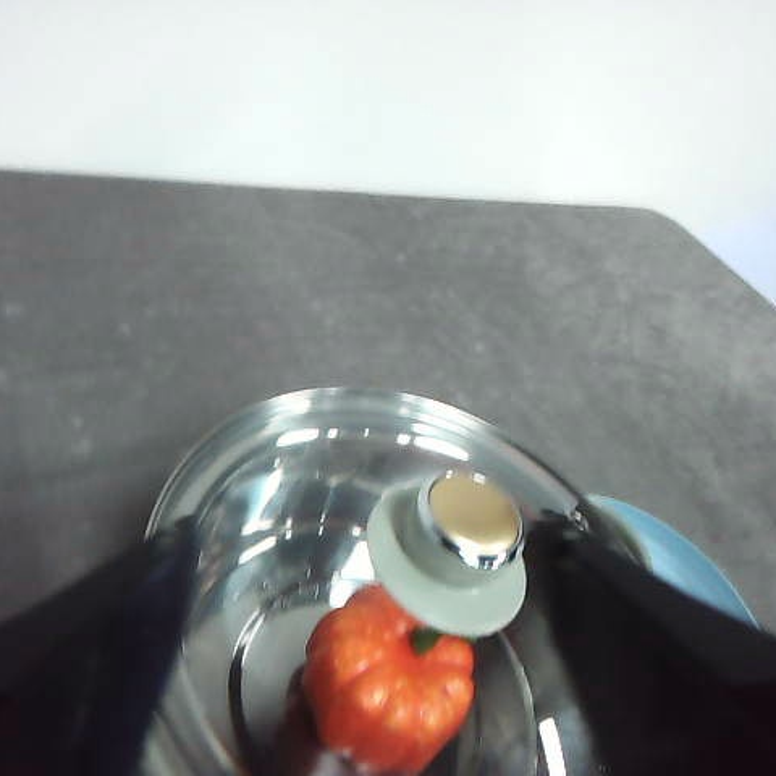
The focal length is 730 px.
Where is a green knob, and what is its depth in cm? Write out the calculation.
Location: (463, 542)
Opposite edges: (441, 474), (451, 633)
Apparent size = √((451 − 441)² + (633 − 474)²) = 159 px
Physical size ≈ 5.9 cm
Depth = focal length × physical size ÷ apparent size = 730 × 5.9 ÷ 159 = 27.1 cm
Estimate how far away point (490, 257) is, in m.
0.855
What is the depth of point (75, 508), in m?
0.450
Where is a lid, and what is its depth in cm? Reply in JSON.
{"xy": [275, 487], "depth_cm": 37.3}
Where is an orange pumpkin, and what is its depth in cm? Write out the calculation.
Location: (379, 687)
Opposite edges: (309, 640), (456, 731)
Apparent size = √((456 − 309)² + (731 − 640)²) = 173 px
Physical size ≈ 7.5 cm
Depth = focal length × physical size ÷ apparent size = 730 × 7.5 ÷ 173 = 31.6 cm
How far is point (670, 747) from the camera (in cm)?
8.7
